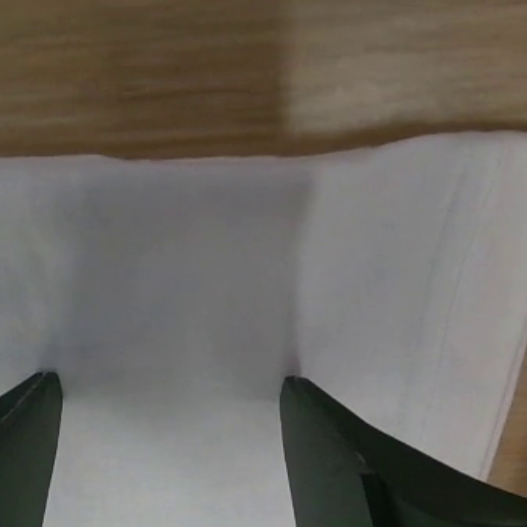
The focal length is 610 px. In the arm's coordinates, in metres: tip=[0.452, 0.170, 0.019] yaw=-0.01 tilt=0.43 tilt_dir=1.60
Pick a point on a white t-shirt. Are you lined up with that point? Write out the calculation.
White t-shirt: at (144, 255)
Spot straight below the gripper: (166, 386)
Error right in the picture ≈ -0.004 m
Error up in the picture ≈ 0.034 m
Picture right, in the arm's axes = (cos(yaw), sin(yaw)) = (cos(-0.01), sin(-0.01)) = (1.000, -0.010)
Picture up, in the arm's axes = (-sin(yaw), cos(yaw)) = (0.010, 1.000)
Move = error right · picture right + error up · picture up = -0.004 · (1.000, -0.010) + 0.034 · (0.010, 1.000) = (-0.004, 0.034) m
New position = tip + move = (0.452, 0.170) + (-0.004, 0.034) = (0.448, 0.204) m
Length of the move = √((-0.004)² + 0.034²) = 0.034 m
Lined up (within 0.02 m)? 0.034 ≥ 0.02, so no
